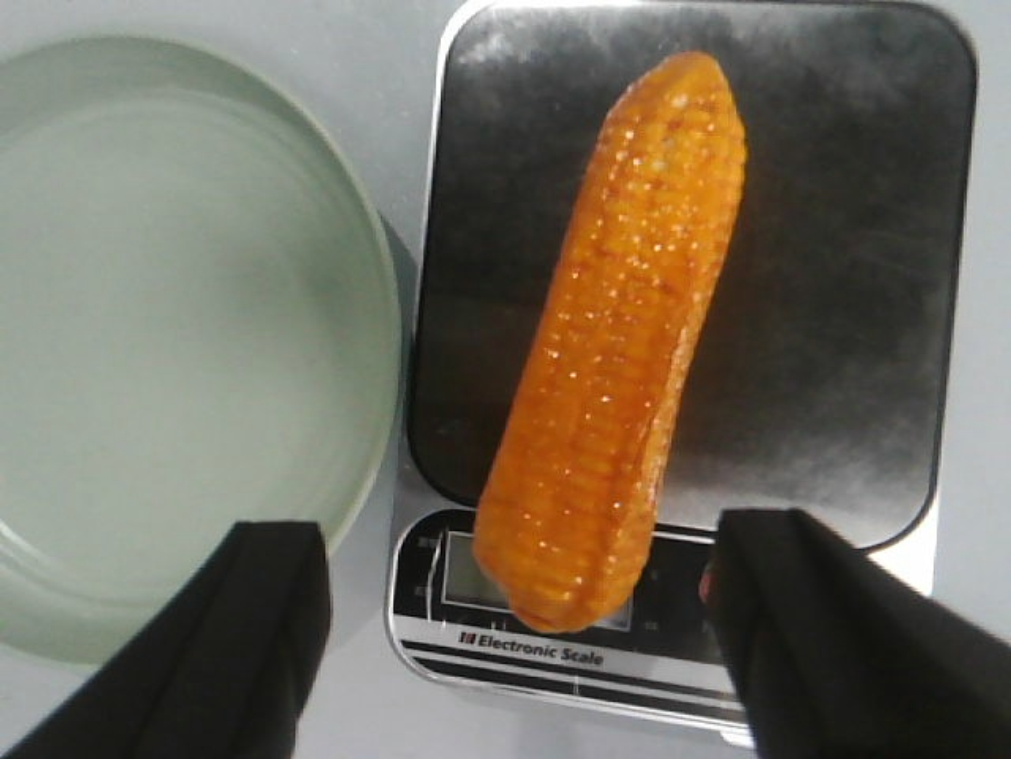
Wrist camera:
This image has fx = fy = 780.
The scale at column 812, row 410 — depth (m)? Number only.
0.200
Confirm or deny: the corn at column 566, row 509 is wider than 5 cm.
No.
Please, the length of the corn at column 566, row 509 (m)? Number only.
0.134
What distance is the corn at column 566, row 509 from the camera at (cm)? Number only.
17.0
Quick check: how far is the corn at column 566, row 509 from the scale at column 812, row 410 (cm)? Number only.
7.5
